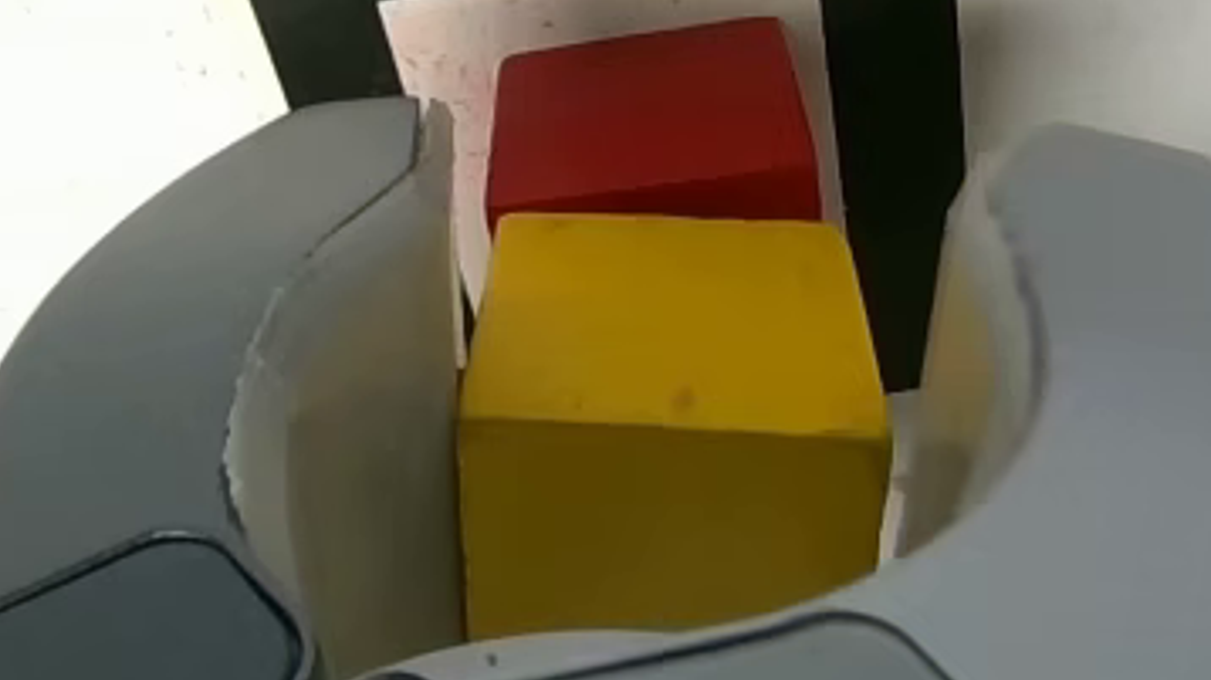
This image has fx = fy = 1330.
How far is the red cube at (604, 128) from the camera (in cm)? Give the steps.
Actual size ≈ 4.0 cm
Opposite edges: (491, 135), (805, 118)
Apparent size = sqrt((805 - 491)^2 + (135 - 118)^2) = 314 px
Distance = focal length * actual size / apparent size = 1330 * 4.0 / 314 = 16.9 cm
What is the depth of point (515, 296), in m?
0.139
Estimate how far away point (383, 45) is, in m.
0.195
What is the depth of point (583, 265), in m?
0.142
